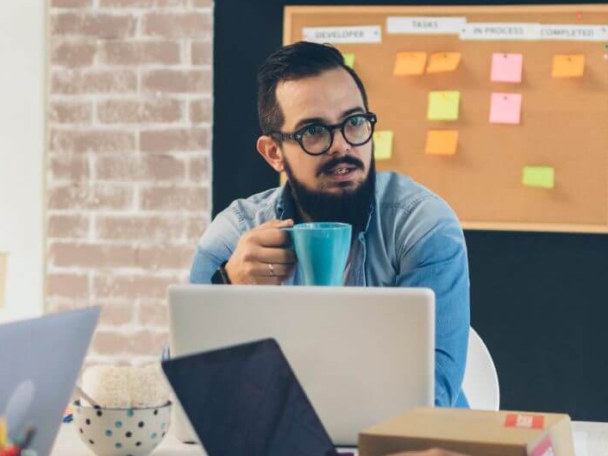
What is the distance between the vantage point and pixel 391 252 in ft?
9.30

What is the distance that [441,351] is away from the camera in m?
2.60

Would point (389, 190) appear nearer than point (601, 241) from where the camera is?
Yes

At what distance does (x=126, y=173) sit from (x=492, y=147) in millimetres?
1077

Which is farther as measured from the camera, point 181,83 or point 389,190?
point 181,83

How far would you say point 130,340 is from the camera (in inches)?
171

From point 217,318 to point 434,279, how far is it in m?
0.82

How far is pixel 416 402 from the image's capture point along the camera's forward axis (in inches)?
81.4

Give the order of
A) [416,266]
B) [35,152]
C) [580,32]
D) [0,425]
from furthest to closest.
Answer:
1. [35,152]
2. [580,32]
3. [416,266]
4. [0,425]

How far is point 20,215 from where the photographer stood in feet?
16.1

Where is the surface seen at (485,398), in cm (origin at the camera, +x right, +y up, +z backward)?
(34, -32, -275)

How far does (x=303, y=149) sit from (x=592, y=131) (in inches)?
56.4

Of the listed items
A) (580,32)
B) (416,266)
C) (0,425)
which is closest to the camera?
(0,425)

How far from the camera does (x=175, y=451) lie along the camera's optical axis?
213 cm

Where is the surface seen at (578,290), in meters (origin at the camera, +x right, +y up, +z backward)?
(0.75, -0.17, -4.08)

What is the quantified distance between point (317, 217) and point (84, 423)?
96 cm

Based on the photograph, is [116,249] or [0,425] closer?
[0,425]

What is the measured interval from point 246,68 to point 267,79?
1331 millimetres

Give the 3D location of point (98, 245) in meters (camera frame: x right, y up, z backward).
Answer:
(-0.61, -0.05, -4.35)

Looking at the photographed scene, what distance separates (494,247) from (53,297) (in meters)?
1.32

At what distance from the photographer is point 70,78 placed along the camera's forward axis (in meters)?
4.38

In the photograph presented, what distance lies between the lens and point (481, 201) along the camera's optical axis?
410 cm

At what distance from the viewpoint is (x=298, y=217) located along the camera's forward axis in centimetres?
295
